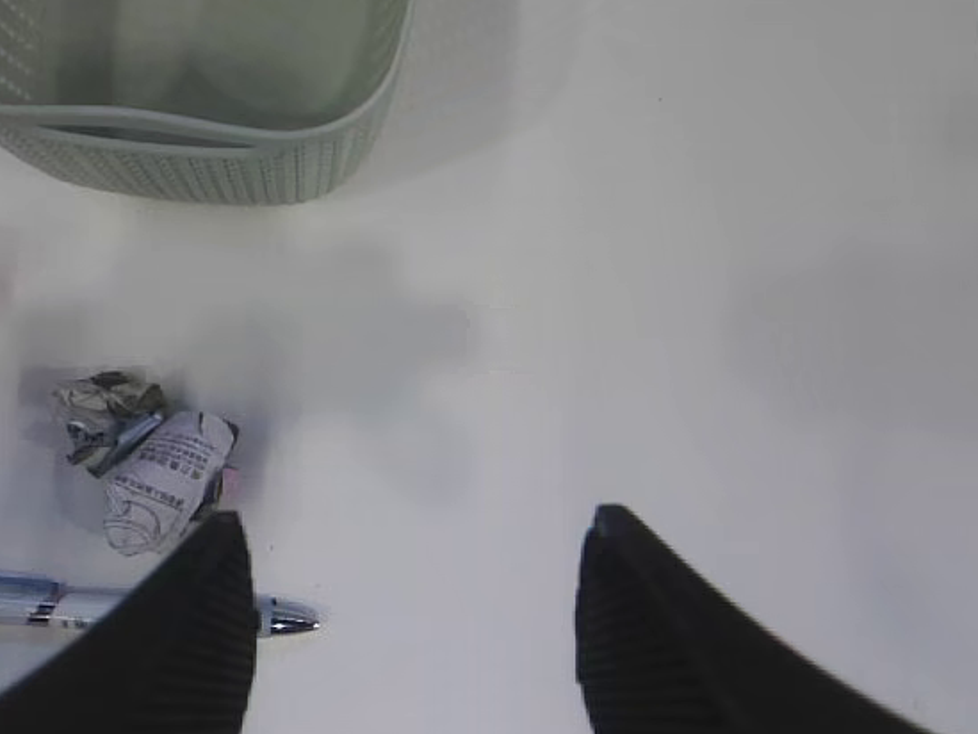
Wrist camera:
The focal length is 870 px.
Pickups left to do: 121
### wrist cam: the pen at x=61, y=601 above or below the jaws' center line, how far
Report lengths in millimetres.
down 127 mm

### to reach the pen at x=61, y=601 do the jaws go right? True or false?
false

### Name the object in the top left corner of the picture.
A grey-green woven-look basket.

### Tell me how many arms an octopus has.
An octopus has eight arms.

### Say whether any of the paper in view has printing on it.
Yes, it does.

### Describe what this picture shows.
A dark two-fingered gripper is over a white surface with a grey-green basket, crumpled printed paper and a pen on the left side.

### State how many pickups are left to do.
There are 121 pickups left to do.

